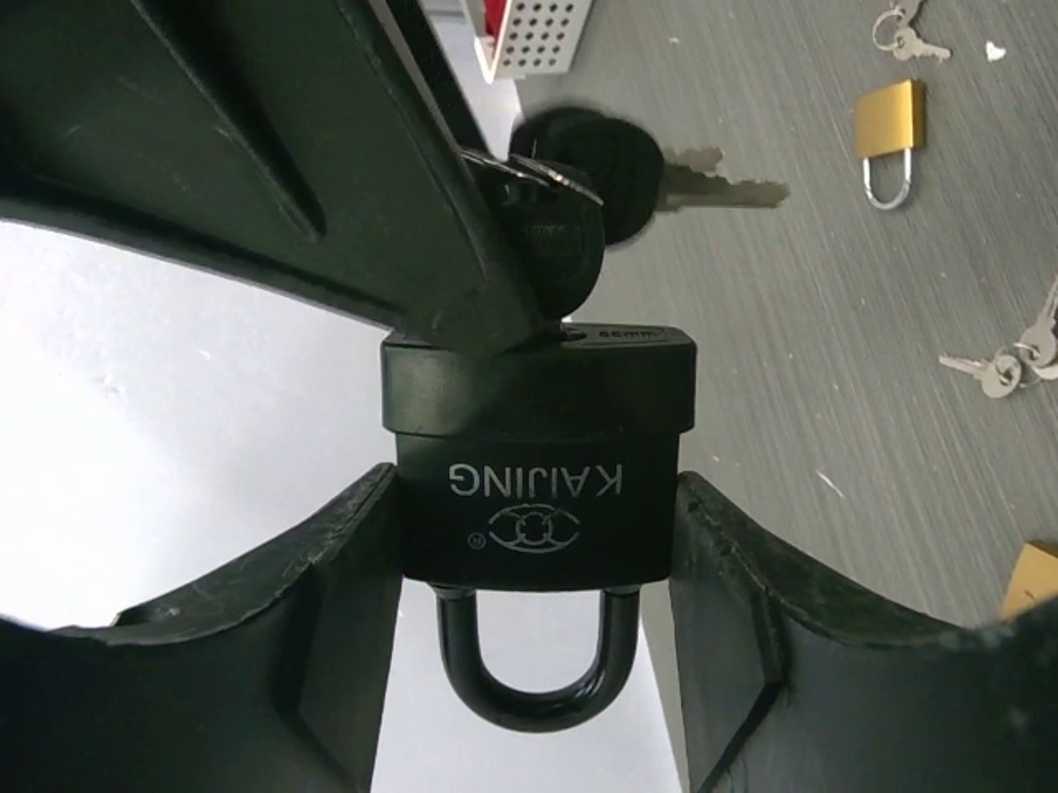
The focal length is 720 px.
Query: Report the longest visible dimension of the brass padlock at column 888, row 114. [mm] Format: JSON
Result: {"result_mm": 59}
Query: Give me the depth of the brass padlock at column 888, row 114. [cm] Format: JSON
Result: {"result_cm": 35}
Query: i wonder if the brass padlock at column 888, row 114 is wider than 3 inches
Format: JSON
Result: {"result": false}
